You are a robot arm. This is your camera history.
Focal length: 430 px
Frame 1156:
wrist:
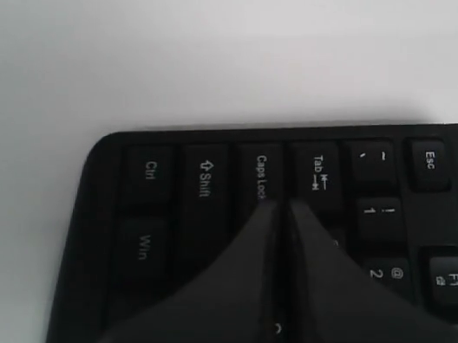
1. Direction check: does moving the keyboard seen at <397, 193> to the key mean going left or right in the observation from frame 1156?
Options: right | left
left
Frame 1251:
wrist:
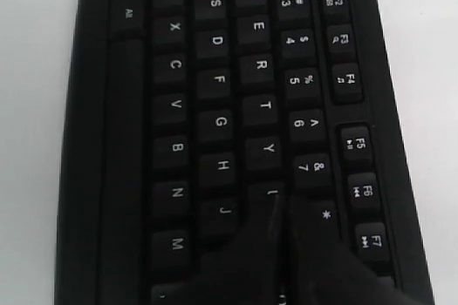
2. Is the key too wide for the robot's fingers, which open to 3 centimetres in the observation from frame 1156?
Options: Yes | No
No
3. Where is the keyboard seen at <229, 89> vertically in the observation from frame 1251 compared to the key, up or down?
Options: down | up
up
